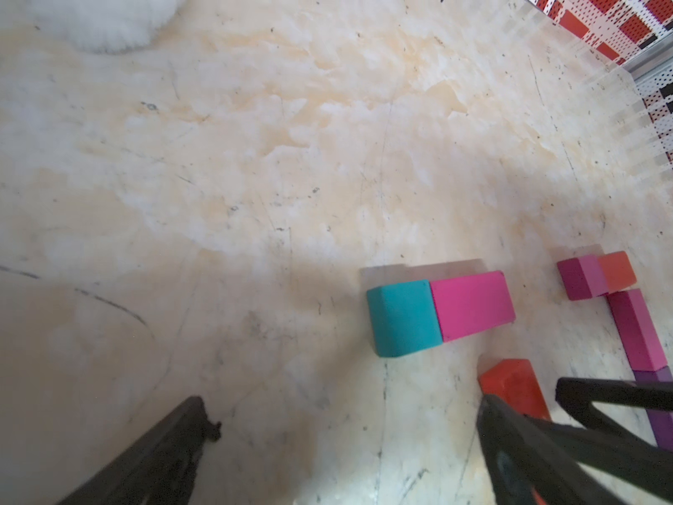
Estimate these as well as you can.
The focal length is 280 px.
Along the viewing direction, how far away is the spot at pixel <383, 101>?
~185 millimeters
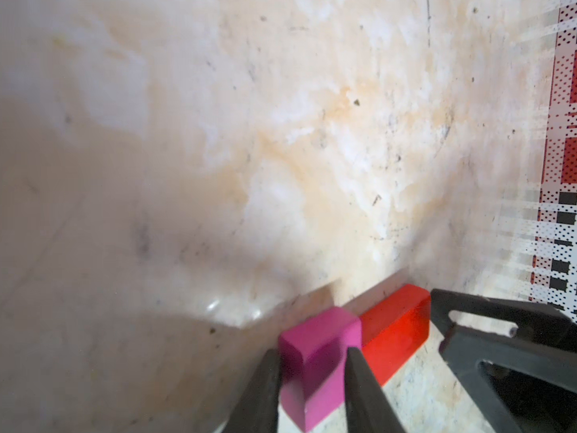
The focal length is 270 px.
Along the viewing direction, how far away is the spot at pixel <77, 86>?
~57 millimeters
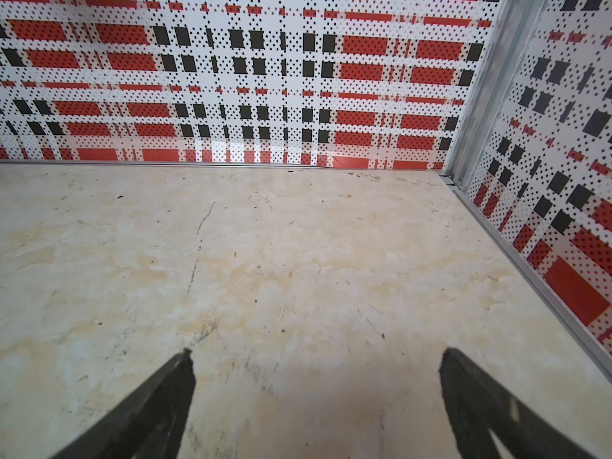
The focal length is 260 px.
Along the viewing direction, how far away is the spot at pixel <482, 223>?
~376 millimeters
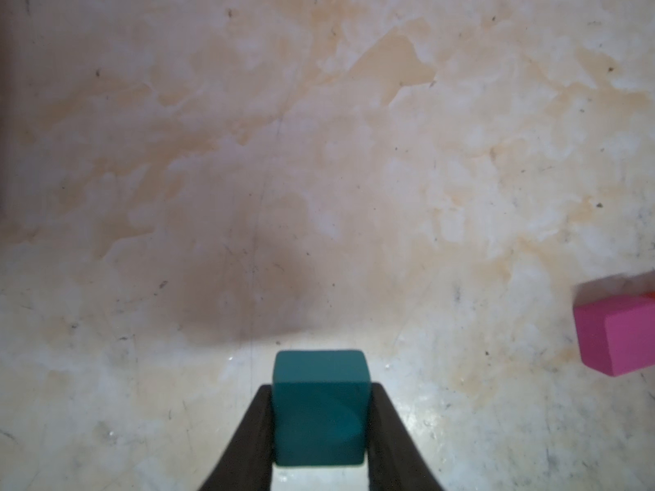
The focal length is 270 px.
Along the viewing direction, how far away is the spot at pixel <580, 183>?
~150 millimeters
